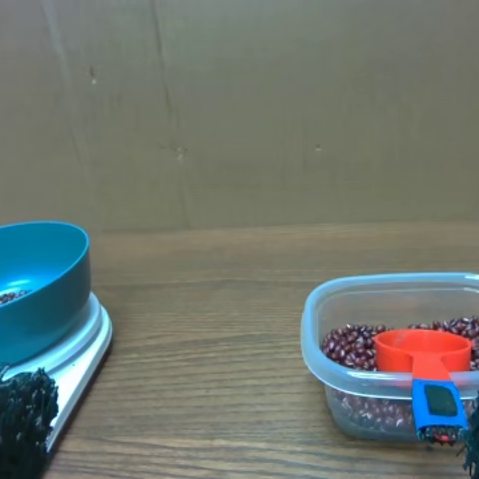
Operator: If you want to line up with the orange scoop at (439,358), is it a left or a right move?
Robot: right
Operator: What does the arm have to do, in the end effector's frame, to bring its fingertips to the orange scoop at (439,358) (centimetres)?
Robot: right: 10.2, then down: 10.2, then forward: 13.4
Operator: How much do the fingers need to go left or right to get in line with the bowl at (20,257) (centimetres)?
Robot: left: 25.0
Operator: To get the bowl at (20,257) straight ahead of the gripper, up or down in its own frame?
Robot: down
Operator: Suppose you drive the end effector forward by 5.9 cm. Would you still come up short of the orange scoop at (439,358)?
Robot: yes
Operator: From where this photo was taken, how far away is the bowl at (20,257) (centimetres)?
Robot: 42.9
